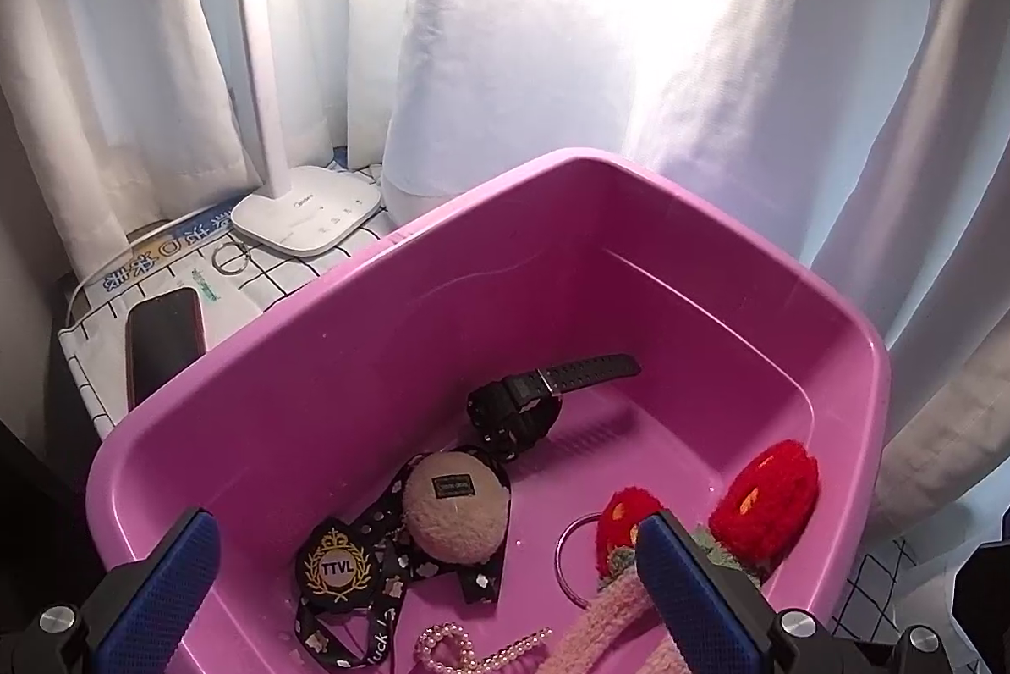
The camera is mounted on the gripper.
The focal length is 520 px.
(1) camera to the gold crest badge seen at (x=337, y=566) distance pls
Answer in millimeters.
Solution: About 316mm.
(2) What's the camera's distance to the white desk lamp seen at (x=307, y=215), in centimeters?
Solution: I'd say 53.0cm.
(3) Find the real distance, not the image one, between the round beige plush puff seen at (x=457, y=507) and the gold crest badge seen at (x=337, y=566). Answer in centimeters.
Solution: Roughly 8.9cm in a straight line.
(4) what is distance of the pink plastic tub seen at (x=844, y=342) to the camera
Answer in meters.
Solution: The pink plastic tub seen at (x=844, y=342) sits about 0.237m away.
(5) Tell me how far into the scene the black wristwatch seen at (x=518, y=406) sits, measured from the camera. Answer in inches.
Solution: I'd estimate 13.0in.
